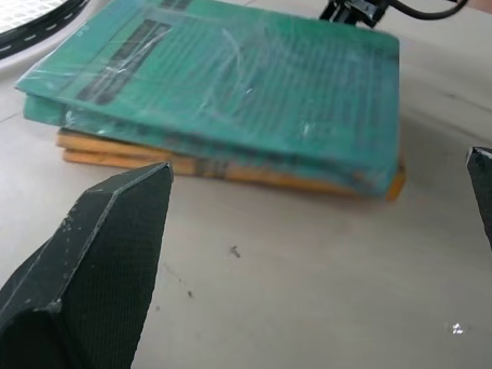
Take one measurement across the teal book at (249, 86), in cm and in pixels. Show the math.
Physical size ≈ 23.9 cm
Edge pixels: (61, 44), (397, 119)
Apparent size = √((397 - 61)² + (119 - 44)²) = 344 px
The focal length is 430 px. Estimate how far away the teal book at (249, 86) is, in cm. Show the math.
Depth = focal length × physical size / apparent size = 430 × 23.9 / 344 = 29.9 cm
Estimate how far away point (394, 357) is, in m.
0.197
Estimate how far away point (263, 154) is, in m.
0.254
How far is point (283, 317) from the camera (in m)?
0.206
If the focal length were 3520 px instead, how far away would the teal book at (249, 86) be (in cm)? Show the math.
Depth = focal length × physical size / apparent size = 3520 × 23.9 / 344 = 244.6 cm
